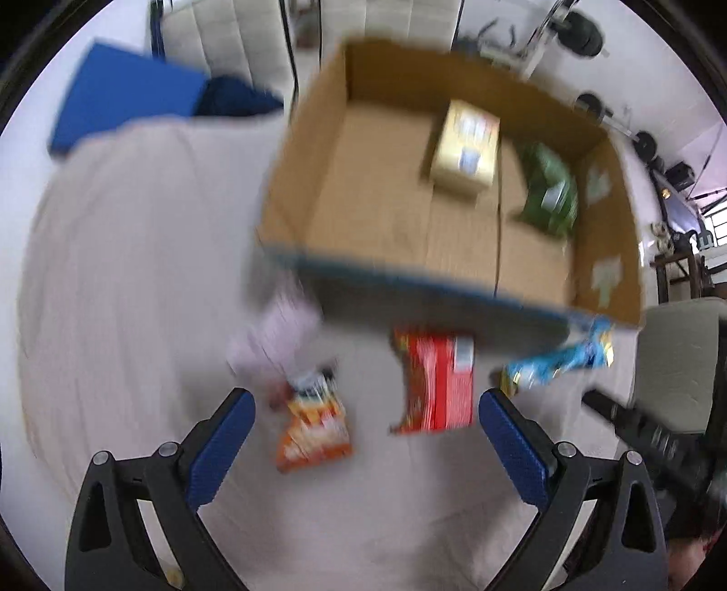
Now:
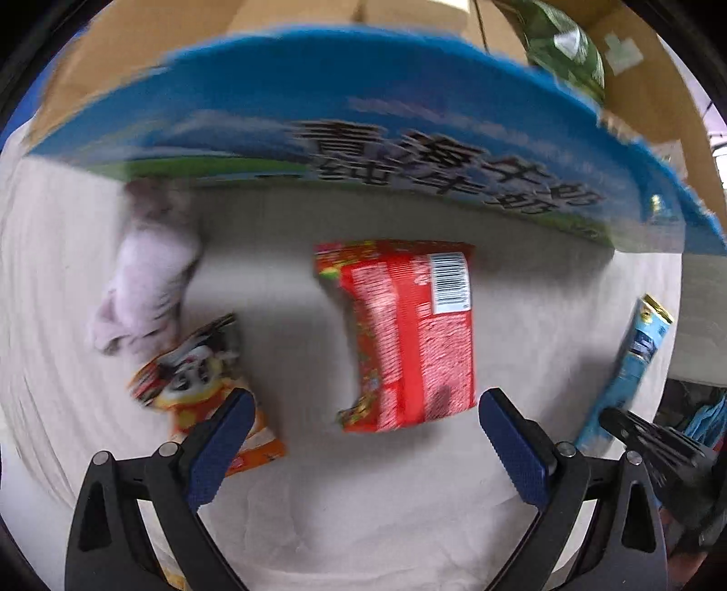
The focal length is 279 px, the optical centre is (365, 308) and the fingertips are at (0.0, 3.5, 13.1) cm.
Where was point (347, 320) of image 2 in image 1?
[405, 369]
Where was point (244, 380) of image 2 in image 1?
[340, 401]
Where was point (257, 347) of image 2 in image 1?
[349, 382]
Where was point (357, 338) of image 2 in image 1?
[409, 380]
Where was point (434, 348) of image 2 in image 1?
[453, 387]
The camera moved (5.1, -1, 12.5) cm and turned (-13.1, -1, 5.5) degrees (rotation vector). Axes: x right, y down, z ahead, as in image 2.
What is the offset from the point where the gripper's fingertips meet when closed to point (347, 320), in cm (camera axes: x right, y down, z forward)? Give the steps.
Same point in image 1: (405, 369)
Lens distortion: small
With the camera's turn undone = (405, 369) rotated by (13.1, 1, -5.5) degrees = (412, 300)
Parallax in x = 412 − 347 = 65 px
Pixels from centre = 412 − 365 = 47 px
Depth = (focal length × move right − pixels from centre × move ahead) / parallax = (279 × 5.1 − 47 × 12.5) / 65 = (1422.9 − 587.5) / 65 = 835.4 / 65 = 12.9 cm
Right of the camera = (x − centre x) × depth / focal length = (347 − 365) × 12.9 / 279 = -0.8 cm
Down from the camera = (y − centre y) × depth / focal length = (320 − 308) × 12.9 / 279 = 0.6 cm
Offset = (right, down, depth) − fingertips = (-0.8, 0.6, 12.9) − (0.0, 3.5, 13.1) = (-0.8, -2.9, -0.2) cm
Is that point where the fingertips would close? no
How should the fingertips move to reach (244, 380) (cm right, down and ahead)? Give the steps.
Same point in image 1: (340, 401)
Lens distortion: too large to triangulate
Depth ≈ 13.8 cm
Right of the camera ≈ -6.6 cm
Down from the camera ≈ 3.9 cm
Offset = (right, down, depth) − fingertips = (-6.6, 3.9, 13.8) − (0.0, 3.5, 13.1) = (-6.6, 0.4, 0.7) cm
Is that point where the fingertips would close? no
